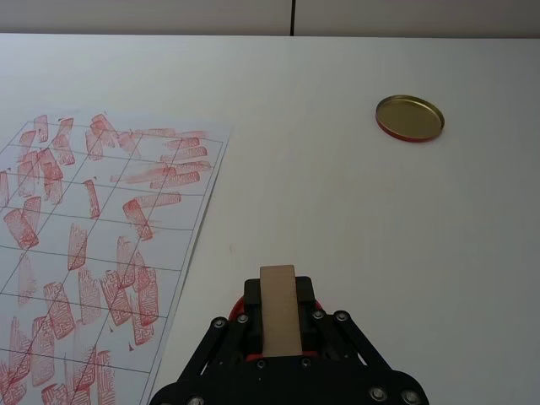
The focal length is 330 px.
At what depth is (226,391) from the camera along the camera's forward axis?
0.337ft

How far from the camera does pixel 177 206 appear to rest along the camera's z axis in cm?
26.3

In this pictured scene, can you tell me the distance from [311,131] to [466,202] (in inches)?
5.69

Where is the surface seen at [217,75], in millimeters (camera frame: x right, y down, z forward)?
(-56, -141, 366)

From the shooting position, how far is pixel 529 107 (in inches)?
13.33

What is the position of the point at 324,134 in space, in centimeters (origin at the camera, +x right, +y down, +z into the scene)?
(5.3, -6.4, 31.1)

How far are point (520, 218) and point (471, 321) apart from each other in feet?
0.337

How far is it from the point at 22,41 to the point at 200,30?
0.214 meters

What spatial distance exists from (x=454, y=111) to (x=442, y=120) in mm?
32

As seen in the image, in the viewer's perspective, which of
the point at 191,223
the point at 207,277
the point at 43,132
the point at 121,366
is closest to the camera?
the point at 121,366

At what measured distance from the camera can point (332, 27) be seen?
1.374ft

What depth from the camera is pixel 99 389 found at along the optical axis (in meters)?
0.188

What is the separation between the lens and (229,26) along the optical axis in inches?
16.47

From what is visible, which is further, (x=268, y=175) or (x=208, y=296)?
(x=268, y=175)

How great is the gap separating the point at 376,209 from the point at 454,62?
0.251m

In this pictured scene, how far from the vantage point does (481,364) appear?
0.198 m

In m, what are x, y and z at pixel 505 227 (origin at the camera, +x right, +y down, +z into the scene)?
(0.183, 0.019, 0.253)

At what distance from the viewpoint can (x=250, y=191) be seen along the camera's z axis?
0.891ft

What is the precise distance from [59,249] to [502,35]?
0.549 meters

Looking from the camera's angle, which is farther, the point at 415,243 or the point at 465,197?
the point at 465,197

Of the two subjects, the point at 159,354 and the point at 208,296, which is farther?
the point at 208,296

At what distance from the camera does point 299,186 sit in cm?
27.5

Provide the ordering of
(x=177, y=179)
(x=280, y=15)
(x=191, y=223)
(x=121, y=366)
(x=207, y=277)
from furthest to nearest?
1. (x=280, y=15)
2. (x=177, y=179)
3. (x=191, y=223)
4. (x=207, y=277)
5. (x=121, y=366)
